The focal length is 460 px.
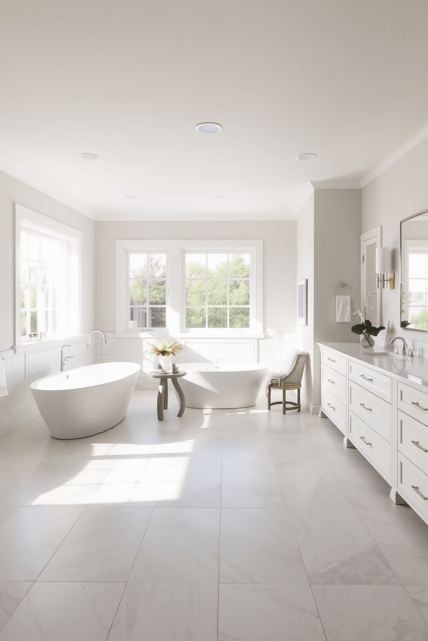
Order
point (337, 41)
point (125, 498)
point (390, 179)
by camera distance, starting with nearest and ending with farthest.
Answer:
point (337, 41) → point (125, 498) → point (390, 179)

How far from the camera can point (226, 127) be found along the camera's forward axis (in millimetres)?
3640

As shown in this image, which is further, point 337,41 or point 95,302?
point 95,302

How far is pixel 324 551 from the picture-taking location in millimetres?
2371

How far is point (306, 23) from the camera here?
2.30 metres

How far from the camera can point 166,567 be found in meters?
2.23

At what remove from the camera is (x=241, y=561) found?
228cm

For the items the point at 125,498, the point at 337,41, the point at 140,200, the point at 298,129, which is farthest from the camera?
the point at 140,200

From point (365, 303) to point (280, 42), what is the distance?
320cm

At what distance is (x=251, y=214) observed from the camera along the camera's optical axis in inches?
272

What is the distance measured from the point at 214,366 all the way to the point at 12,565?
434 centimetres

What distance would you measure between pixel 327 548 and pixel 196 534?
2.31ft

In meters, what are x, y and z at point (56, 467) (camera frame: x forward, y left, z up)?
(3.69, 1.26, -1.17)

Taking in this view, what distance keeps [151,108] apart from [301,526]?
2.93 metres

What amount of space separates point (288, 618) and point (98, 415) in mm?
3041

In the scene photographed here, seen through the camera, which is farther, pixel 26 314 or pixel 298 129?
pixel 26 314

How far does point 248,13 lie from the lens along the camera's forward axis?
2225 mm

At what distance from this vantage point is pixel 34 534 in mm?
2582

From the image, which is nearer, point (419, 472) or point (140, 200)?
point (419, 472)

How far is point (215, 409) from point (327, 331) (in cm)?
168

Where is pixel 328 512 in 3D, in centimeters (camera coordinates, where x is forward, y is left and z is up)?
(282, -71, -118)

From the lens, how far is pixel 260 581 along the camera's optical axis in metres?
2.11

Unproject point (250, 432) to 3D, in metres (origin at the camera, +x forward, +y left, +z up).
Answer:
(4.65, -0.37, -1.13)
